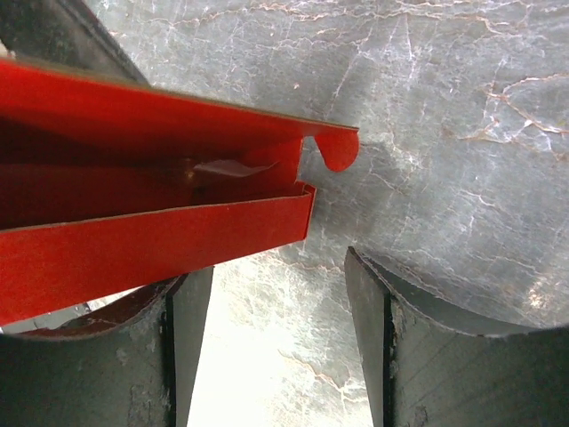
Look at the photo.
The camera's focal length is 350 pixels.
dist the surface at (511, 237) to the surface at (63, 286)?
Answer: About 0.143 meters.
dist the surface at (198, 359) to the surface at (533, 109)?
Answer: About 0.149 meters.
dist the surface at (312, 163) to the surface at (318, 83)?
Answer: About 0.039 meters.
How far away from the viewer does the surface at (534, 179) sit?
Answer: About 0.122 meters.
Quick sanity check: the surface at (318, 83) more than 0.088 meters out from the camera?
Answer: Yes.
